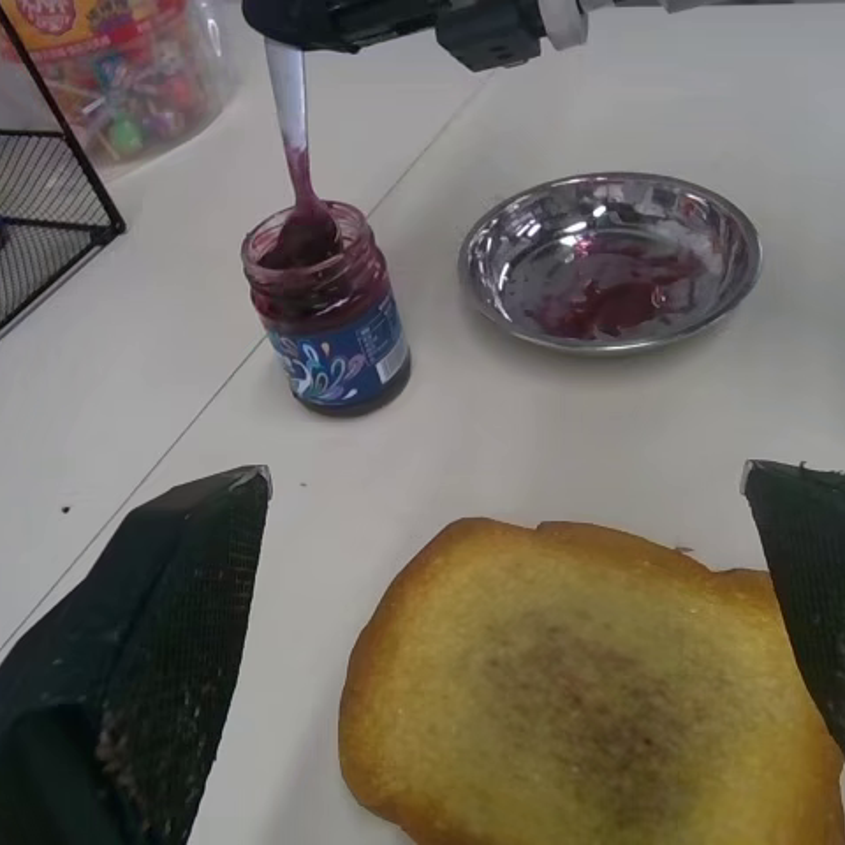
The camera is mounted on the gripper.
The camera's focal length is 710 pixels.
Prompt: The slice: which way does the jam have to move to get there, right or left?
Response: right

Prompt: relative to the small metal dish at <595, 263>, is the jam left or right in the picture?
Response: left

Prompt: Is the jam narrow enough to fit between gripper fingers that open to 70 mm? Yes or no?
Response: Yes.

Prompt: To bring the slice over to the jam, does the robot need to move it down or up in the image?
Response: up

Prompt: would the small metal dish at <595, 263> travel farther from the camera or closer to it on its way to the slice?
Response: closer

Prompt: To drag the small metal dish at <595, 263> across to the slice, does it go up or down in the image?
Response: down

